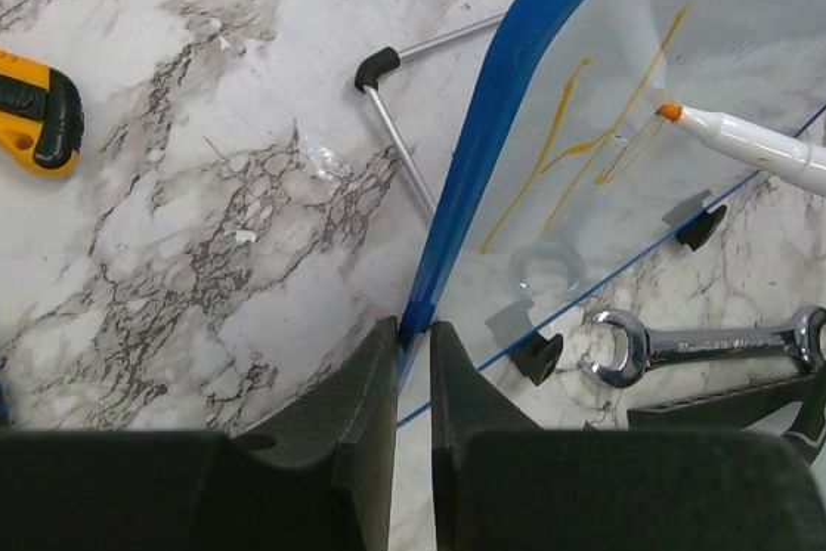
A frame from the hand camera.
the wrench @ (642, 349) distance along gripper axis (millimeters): 83
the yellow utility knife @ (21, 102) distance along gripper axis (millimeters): 87
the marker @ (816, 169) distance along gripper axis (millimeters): 14
